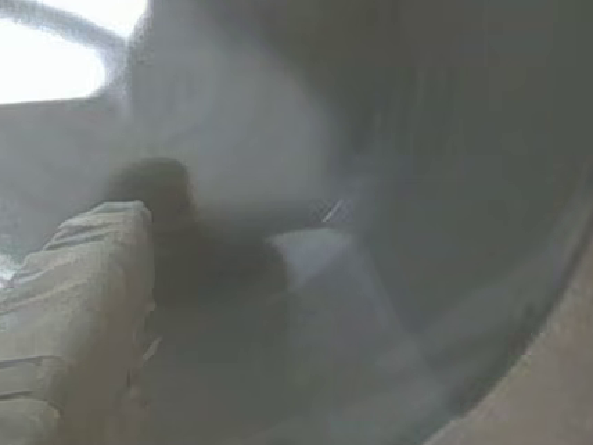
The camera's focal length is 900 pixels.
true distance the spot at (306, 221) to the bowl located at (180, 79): 3.4 centimetres
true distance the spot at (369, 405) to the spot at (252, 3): 7.8 centimetres
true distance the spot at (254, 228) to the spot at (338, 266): 1.9 centimetres
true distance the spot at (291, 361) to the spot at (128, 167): 5.0 centimetres
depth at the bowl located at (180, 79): 14.6 centimetres
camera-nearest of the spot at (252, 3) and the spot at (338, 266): The spot at (252, 3)
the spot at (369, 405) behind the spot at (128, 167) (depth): 2.5 centimetres
